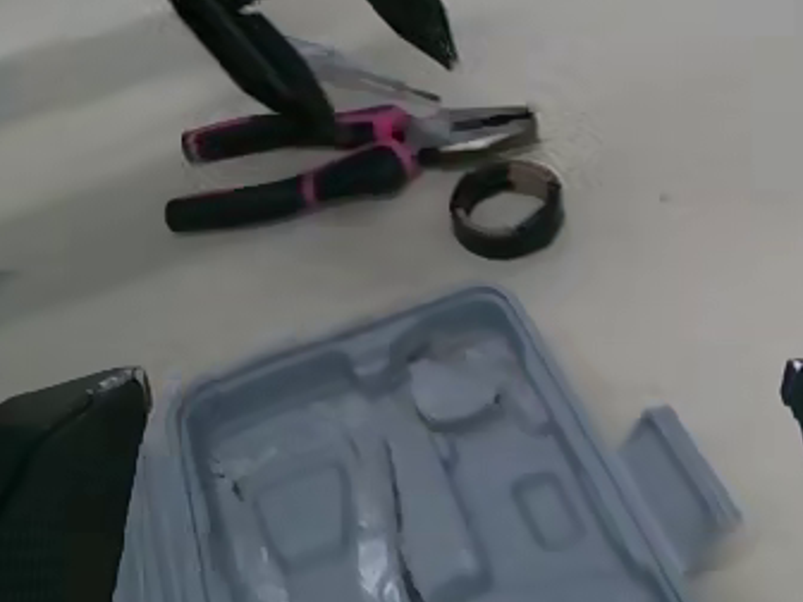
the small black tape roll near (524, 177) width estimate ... 4.1 cm
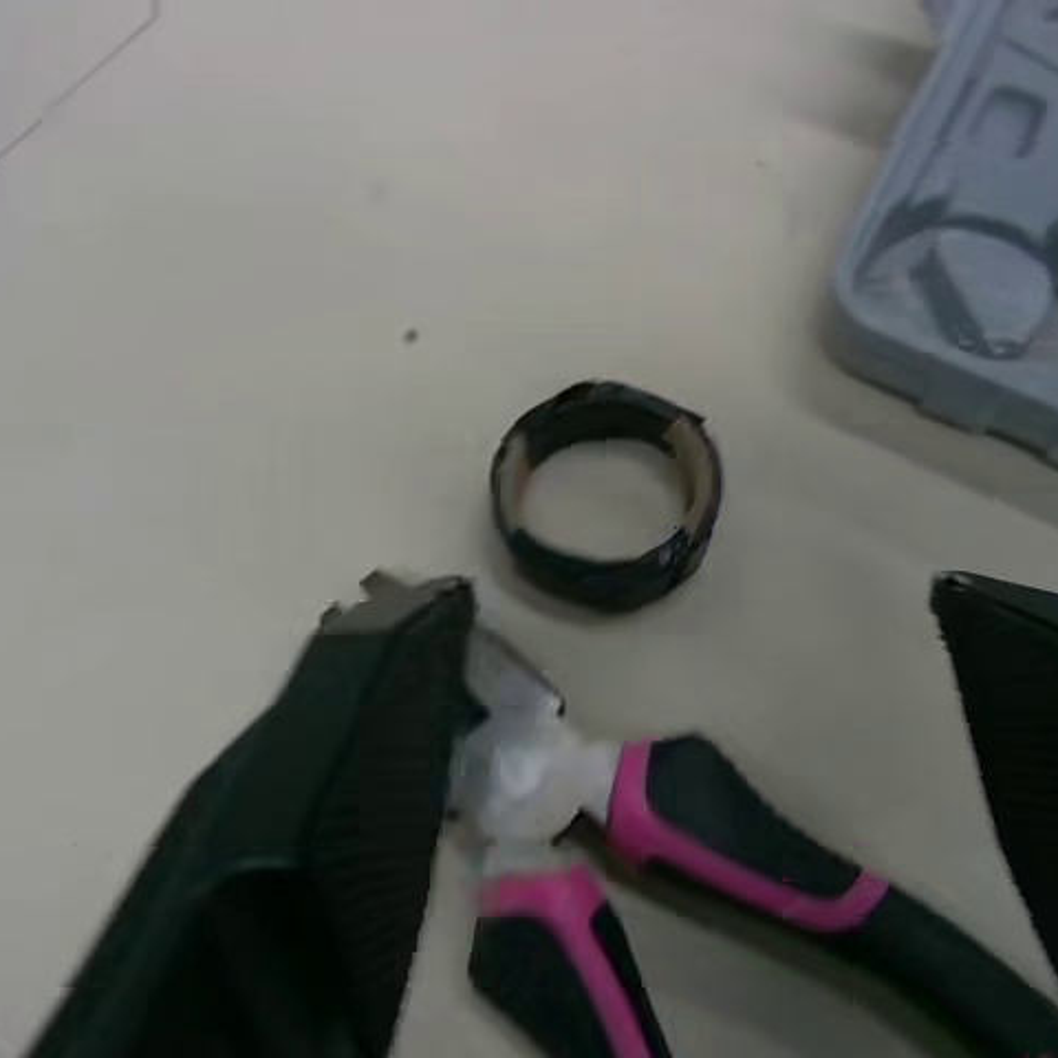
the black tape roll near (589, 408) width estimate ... 4.1 cm
